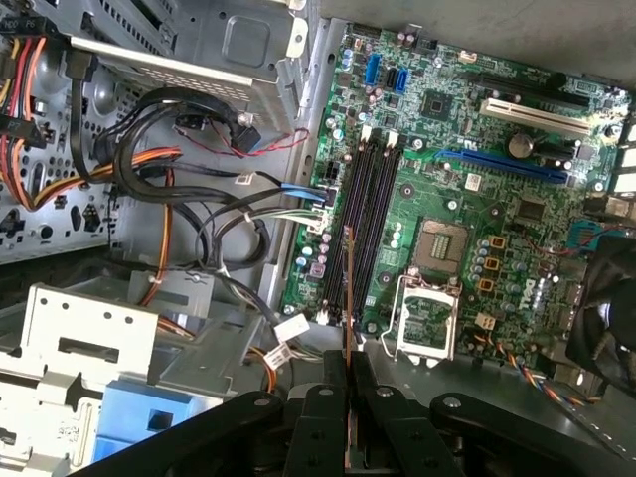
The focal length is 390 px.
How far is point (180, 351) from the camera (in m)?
0.225
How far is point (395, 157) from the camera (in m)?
0.314
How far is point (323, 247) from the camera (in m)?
0.314
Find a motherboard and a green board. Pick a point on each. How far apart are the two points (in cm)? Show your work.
Motherboard: pixel (460, 161), depth ≈ 32.1 cm
Green board: pixel (487, 203), depth ≈ 32.6 cm
Offset across the image ≈ 4.1 cm
Depth offset = 32.6 − 32.1 = 0.5 cm
Total distance = √(offset across the image² + depth offset²) = √(4.1² + 0.5²) = 4.1 cm
